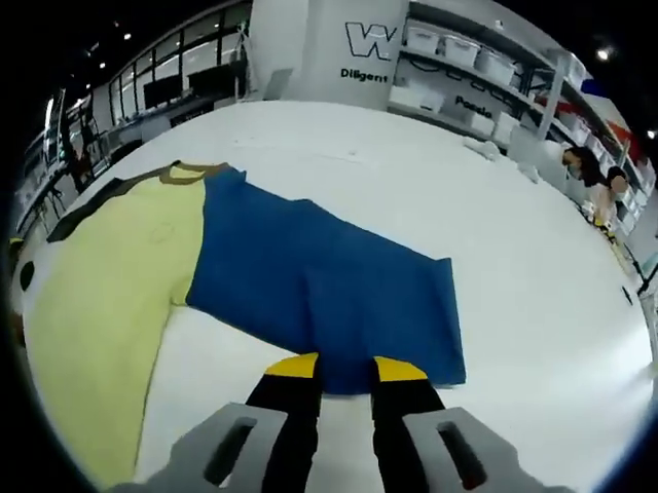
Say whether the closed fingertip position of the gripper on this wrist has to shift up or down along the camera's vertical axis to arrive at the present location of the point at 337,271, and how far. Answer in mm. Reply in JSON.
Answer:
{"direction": "up", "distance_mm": 45}

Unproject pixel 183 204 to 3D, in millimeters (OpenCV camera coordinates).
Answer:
(-184, -61, 199)

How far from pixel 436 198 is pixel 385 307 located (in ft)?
0.641

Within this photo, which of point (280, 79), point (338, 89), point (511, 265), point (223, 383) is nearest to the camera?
point (223, 383)

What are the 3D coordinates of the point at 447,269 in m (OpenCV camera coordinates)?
(0.087, 0.010, 0.163)

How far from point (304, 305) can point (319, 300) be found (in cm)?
1.0

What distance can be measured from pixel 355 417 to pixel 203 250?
170mm

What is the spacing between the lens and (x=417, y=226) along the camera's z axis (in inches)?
8.61

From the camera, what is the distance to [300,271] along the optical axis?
0.159 m

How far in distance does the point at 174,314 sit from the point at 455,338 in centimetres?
20.3

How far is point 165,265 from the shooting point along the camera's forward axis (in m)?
0.142

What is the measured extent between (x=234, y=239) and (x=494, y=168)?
25.06 inches

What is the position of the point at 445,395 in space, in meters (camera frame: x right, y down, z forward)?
(0.067, 0.090, 0.108)

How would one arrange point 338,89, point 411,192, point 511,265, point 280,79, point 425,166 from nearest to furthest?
1. point 511,265
2. point 411,192
3. point 425,166
4. point 280,79
5. point 338,89

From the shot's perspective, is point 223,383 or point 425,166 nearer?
point 223,383

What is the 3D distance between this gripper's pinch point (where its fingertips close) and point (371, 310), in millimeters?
26

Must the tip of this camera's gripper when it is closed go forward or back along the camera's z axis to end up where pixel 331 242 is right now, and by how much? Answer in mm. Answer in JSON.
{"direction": "forward", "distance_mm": 54}

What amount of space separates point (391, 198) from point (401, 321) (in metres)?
0.160

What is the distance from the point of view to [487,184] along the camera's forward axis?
0.355 meters

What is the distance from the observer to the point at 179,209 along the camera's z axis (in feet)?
0.637

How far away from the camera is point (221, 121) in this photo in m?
0.488

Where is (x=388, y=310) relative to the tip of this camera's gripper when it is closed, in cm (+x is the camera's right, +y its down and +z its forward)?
(2.1, -1.9, 1.5)

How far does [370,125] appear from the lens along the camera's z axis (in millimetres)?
502

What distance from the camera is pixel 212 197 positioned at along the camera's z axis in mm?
209

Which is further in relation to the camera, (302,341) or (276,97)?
(276,97)

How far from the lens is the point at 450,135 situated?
64.9 centimetres

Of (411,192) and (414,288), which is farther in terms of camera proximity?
(411,192)
